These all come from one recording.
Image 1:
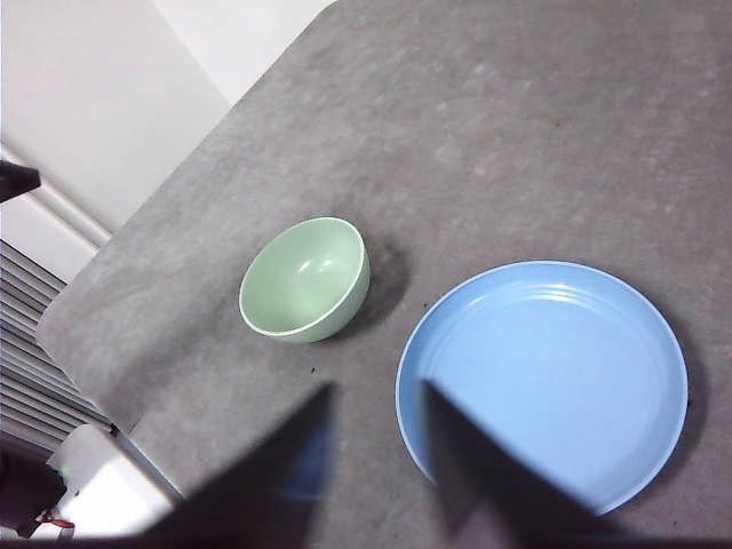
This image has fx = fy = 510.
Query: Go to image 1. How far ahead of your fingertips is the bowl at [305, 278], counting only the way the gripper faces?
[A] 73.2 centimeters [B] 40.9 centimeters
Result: B
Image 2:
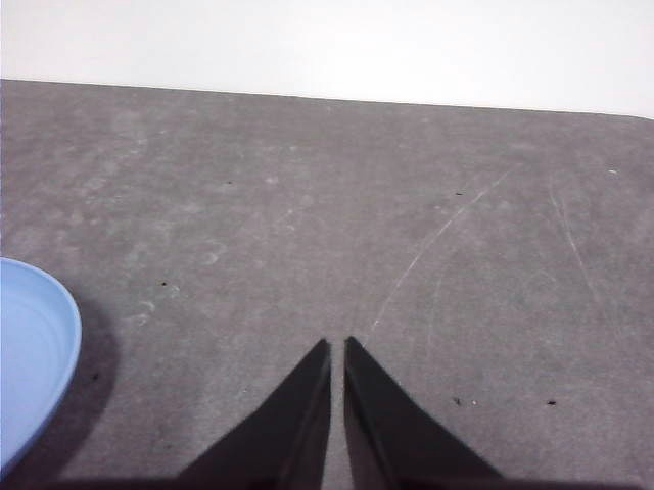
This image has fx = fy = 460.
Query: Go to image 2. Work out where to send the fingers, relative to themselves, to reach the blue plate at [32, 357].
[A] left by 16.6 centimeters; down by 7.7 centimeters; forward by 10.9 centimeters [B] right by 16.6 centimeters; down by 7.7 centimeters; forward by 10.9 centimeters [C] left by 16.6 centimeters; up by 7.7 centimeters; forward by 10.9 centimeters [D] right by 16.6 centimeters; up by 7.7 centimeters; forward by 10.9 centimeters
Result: A
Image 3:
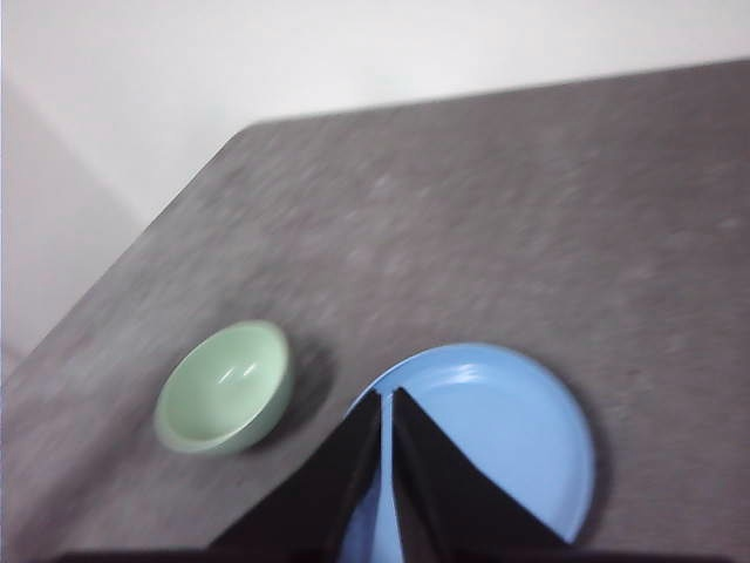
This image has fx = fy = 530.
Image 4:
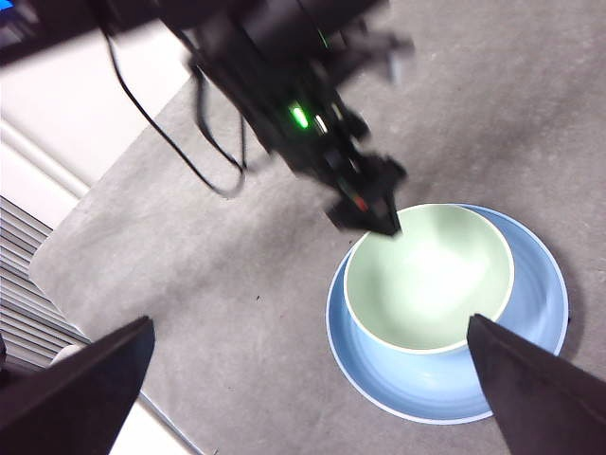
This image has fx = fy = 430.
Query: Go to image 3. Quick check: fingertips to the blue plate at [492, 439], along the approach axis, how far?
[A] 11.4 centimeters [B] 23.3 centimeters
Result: B
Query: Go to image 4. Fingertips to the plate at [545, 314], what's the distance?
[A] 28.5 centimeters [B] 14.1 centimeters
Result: A
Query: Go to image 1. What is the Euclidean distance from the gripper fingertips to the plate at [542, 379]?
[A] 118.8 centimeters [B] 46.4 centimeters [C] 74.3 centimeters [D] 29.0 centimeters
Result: D
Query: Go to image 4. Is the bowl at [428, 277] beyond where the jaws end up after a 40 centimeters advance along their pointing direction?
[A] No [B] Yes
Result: A
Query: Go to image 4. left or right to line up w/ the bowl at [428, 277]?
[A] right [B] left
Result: A
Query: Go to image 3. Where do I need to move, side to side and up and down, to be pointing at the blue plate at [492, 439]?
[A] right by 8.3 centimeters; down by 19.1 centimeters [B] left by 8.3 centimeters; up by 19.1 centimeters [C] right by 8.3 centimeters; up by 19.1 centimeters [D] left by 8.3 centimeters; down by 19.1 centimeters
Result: A
